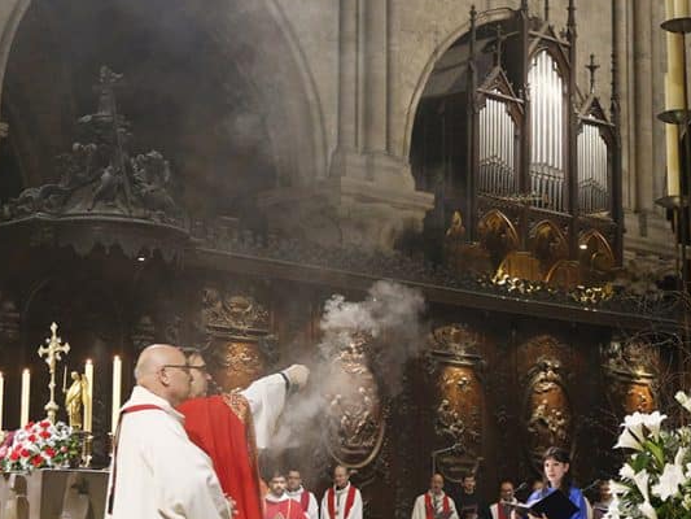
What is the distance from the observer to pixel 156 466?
6040 millimetres

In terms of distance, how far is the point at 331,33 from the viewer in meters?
19.7

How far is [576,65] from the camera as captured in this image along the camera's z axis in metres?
22.2

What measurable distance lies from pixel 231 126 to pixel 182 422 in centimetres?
1483

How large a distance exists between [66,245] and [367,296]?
4.04 meters

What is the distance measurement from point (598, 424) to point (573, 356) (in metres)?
0.91

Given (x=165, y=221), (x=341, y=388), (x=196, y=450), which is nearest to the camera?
(x=196, y=450)

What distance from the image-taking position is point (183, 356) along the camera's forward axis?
21.3 ft

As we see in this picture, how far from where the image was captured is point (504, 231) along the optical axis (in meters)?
20.6

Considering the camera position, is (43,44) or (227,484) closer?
(227,484)

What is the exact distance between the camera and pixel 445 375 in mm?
18909

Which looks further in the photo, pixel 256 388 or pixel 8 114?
pixel 8 114

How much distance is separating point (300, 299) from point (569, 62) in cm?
590

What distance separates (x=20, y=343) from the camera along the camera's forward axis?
1535 cm

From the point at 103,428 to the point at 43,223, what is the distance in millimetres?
2046

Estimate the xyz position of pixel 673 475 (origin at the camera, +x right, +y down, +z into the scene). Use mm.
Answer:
(1206, 793, 5987)

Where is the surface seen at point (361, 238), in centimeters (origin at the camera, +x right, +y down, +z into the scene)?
(18, -25, 1911)

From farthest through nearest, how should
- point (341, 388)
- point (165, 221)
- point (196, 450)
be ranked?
point (341, 388) > point (165, 221) > point (196, 450)

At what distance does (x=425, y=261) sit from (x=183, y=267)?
12.0 feet

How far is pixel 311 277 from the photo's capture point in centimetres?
1759

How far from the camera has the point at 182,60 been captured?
21045 millimetres

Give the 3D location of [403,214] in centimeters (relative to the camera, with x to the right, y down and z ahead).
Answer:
(69, -53, 1939)

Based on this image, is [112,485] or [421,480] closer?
[112,485]
